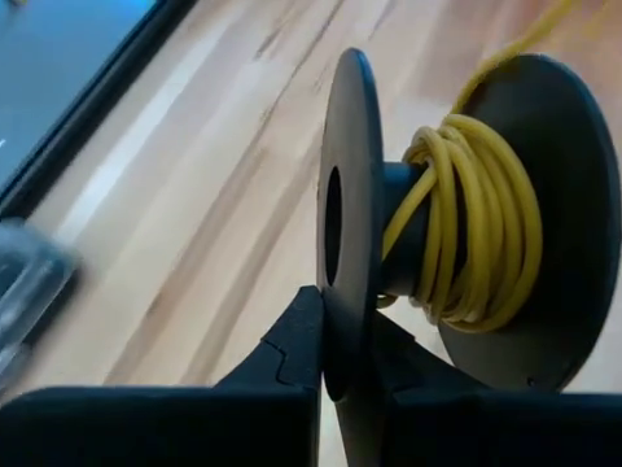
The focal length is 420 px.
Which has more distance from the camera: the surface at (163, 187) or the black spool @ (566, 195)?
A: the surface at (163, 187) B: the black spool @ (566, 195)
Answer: A
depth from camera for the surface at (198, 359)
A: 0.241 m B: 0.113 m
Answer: A
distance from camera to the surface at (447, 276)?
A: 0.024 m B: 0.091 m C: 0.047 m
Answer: B
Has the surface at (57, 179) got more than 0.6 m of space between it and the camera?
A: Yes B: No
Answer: B
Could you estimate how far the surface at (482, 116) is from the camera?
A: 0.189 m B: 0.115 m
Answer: B
